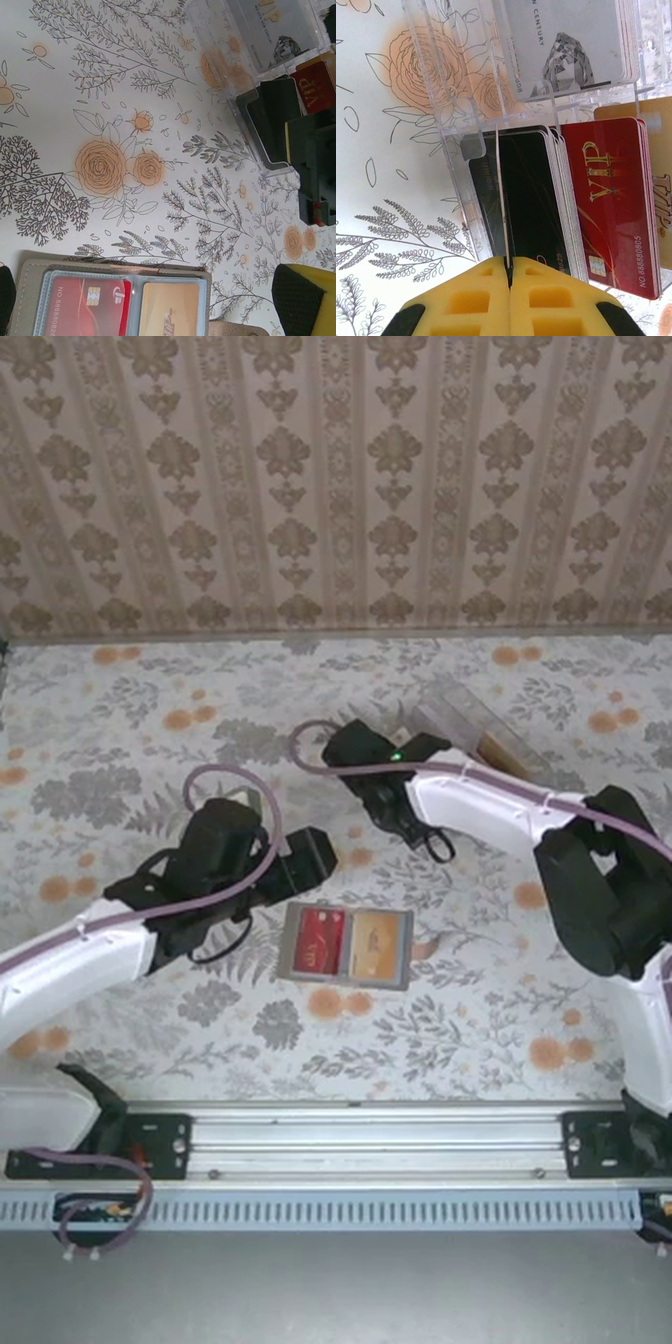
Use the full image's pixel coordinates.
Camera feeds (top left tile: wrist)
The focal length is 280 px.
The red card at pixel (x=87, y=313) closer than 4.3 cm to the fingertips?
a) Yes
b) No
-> b)
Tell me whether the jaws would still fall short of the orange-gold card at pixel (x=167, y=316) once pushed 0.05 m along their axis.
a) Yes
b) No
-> a)
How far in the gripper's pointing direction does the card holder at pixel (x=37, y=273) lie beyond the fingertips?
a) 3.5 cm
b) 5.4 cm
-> b)
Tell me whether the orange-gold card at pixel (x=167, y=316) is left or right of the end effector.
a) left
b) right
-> b)
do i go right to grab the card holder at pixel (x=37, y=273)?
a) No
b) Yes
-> a)
